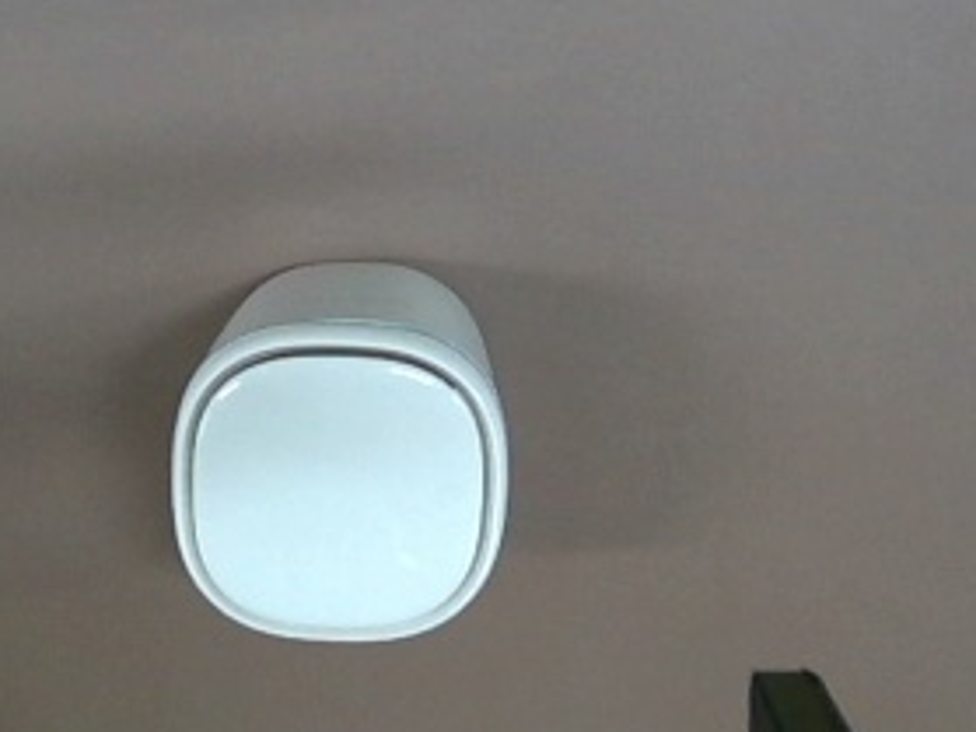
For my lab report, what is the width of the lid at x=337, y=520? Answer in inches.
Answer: approximately 5 inches
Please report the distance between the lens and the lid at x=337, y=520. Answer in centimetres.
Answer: approximately 54 centimetres
